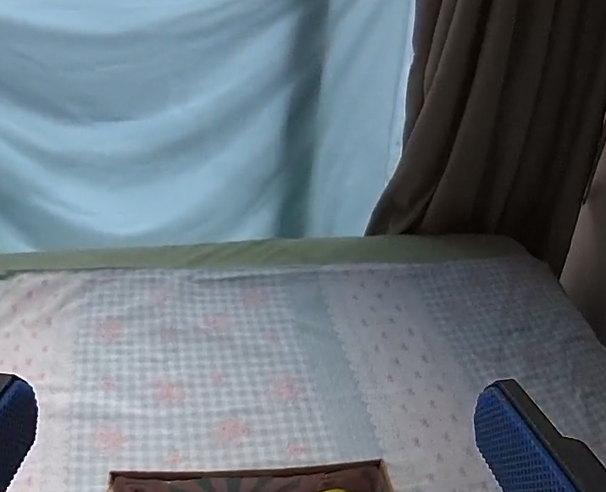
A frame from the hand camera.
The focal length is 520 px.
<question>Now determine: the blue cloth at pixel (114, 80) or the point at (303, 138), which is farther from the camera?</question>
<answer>The point at (303, 138) is the more distant one.</answer>
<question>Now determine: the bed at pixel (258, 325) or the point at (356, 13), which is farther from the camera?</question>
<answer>The point at (356, 13) is the more distant one.</answer>
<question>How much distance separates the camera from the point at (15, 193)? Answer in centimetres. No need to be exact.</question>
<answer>Around 102 cm.</answer>
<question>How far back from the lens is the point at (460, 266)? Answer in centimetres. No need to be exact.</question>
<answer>100 cm or so.</answer>
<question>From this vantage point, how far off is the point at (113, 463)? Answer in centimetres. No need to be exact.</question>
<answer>60 cm, roughly.</answer>
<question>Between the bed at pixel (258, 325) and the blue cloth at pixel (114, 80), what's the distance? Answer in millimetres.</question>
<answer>Estimated: 559 mm.</answer>
